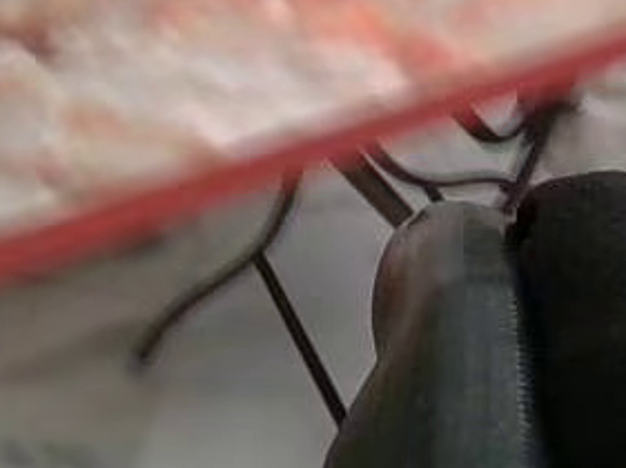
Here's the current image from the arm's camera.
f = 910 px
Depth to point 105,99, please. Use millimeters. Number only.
331
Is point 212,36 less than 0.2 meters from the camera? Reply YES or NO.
NO
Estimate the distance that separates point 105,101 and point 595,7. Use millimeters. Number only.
183
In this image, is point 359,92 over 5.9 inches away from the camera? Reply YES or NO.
YES
